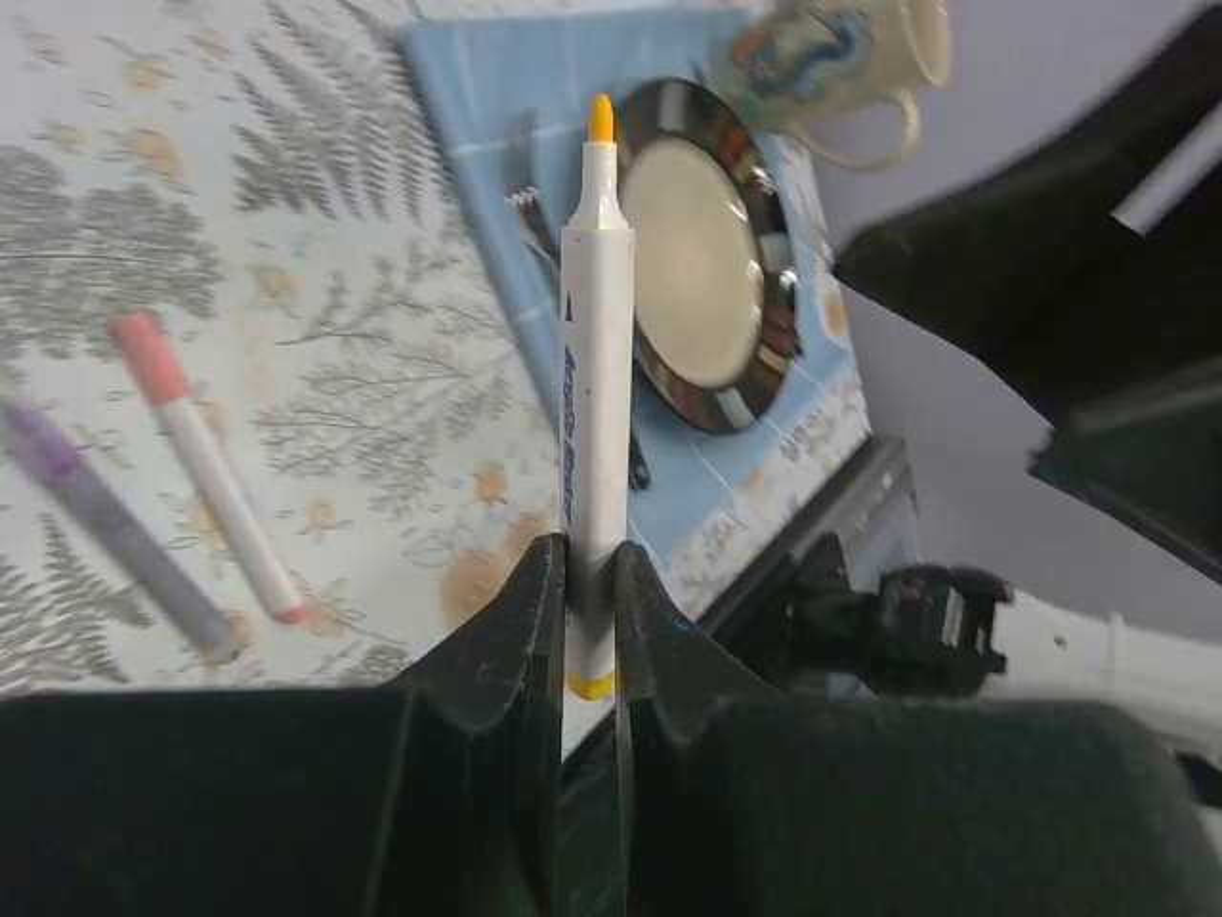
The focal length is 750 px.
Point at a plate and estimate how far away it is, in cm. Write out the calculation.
Position in the image: (718, 342)
Edges: (690, 82), (729, 433)
Apparent span = √((729 − 690)² + (433 − 82)²) = 353 px
True span ≈ 22.2 cm
Depth = focal length × true span / apparent span = 750 × 22.2 / 353 = 47.2 cm
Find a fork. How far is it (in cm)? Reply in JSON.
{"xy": [524, 201], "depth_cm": 38.7}
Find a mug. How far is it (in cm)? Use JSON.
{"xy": [821, 58], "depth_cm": 48.6}
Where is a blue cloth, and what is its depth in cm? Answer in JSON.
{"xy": [482, 71], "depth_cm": 36.5}
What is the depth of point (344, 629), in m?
0.306
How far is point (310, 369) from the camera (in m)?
0.301
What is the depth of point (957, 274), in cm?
19.0
